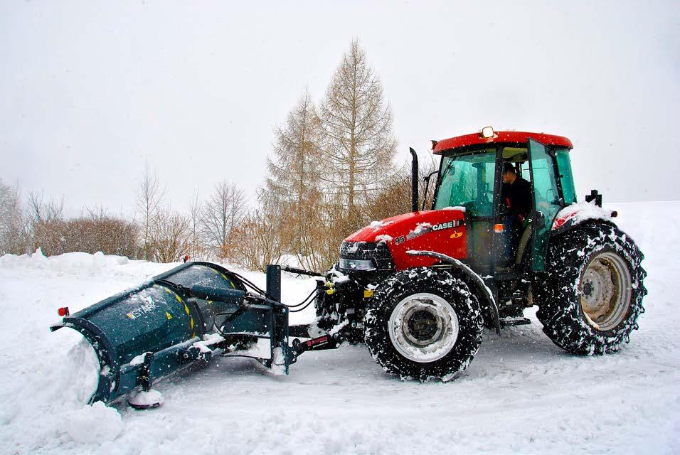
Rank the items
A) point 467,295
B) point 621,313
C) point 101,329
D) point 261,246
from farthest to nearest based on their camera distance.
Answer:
point 261,246
point 621,313
point 467,295
point 101,329

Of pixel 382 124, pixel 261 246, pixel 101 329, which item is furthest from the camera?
pixel 382 124

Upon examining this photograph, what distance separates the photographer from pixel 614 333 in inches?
185

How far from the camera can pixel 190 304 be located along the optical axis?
414 centimetres

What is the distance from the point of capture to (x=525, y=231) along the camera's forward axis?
470 centimetres

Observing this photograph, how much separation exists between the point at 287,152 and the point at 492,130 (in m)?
16.8

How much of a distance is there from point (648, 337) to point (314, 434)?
4532mm

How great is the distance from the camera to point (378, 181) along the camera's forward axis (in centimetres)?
1655

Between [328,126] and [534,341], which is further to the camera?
[328,126]

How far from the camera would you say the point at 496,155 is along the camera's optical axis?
4.65 metres

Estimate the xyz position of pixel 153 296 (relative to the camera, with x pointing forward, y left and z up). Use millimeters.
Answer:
(3977, 1659, -616)

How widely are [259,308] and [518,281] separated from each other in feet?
8.90

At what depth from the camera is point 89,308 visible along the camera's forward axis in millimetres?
3539

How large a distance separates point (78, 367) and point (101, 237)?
16644 mm

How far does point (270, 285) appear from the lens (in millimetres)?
4430

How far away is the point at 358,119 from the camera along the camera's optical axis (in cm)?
1752

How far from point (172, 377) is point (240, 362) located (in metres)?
0.79

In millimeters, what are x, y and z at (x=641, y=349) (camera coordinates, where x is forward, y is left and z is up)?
(4836, -3263, -1318)

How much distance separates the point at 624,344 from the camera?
500 centimetres

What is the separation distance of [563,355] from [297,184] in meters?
16.0

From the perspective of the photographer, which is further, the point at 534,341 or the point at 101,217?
the point at 101,217

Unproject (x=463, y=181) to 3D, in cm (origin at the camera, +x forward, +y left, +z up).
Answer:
(490, -135, 50)

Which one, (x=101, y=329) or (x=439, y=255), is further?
(x=439, y=255)
